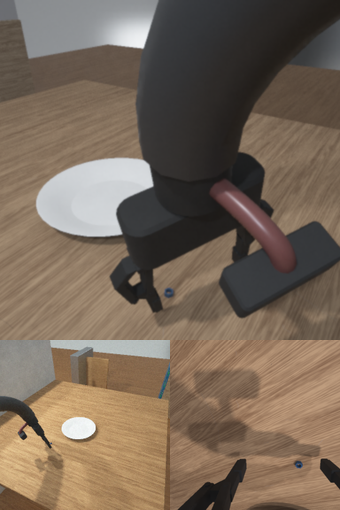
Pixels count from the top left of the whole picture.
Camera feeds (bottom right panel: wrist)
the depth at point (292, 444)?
16.1 cm

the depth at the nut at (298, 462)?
16.5 cm

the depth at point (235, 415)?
17.1 cm

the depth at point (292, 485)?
19.3 cm

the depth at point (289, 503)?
21.3 cm

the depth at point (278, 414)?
15.0 cm

